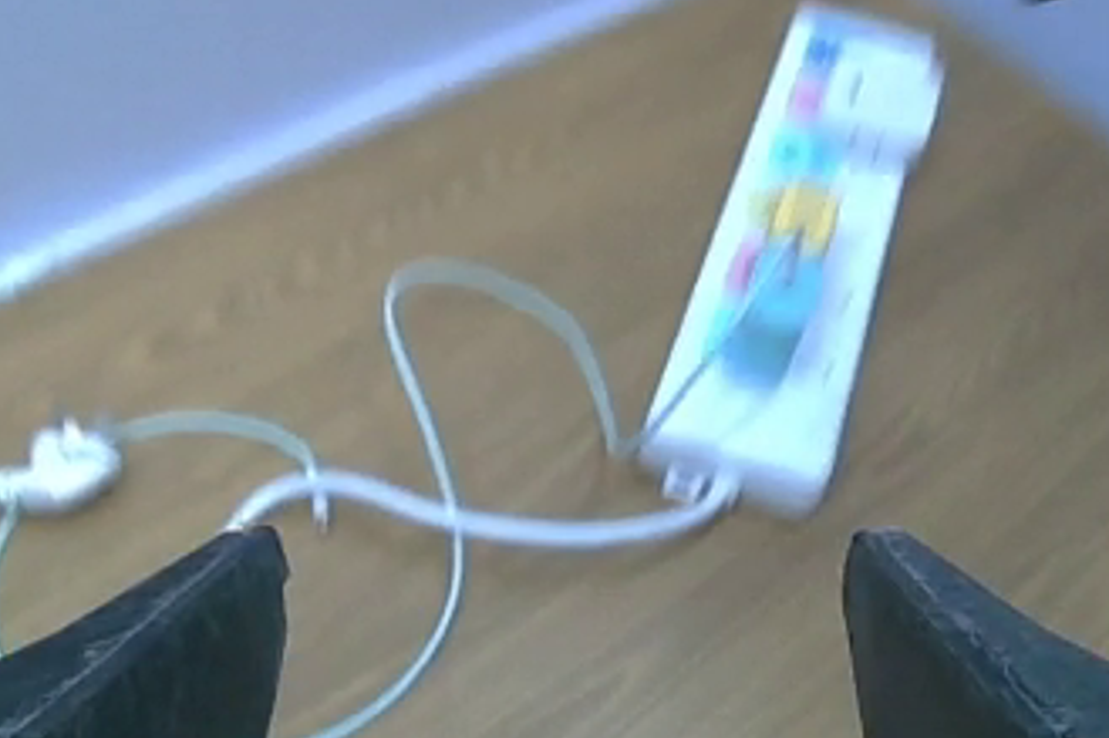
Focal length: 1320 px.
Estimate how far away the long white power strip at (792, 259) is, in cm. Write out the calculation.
True span: about 7.7 cm
Endpoints: (714, 237), (876, 284)
Span in the image = sqrt((876 - 714)^2 + (284 - 237)^2) = 169 px
Distance from the camera = focal length * true span / span in the image = 1320 * 7.7 / 169 = 60.1 cm
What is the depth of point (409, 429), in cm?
56.2
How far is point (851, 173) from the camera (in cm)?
63.6
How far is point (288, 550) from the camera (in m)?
0.522
